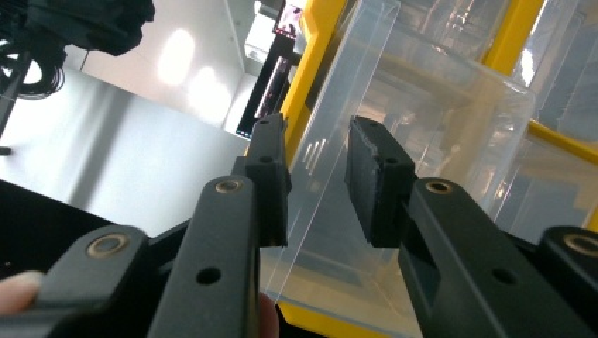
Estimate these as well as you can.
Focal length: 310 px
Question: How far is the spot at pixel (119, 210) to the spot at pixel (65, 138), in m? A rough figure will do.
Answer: Close to 0.4 m.

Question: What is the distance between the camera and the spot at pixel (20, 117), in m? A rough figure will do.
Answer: The depth is 1.5 m.

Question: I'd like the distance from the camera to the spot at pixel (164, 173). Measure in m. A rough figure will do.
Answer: Roughly 1.5 m from the viewpoint.

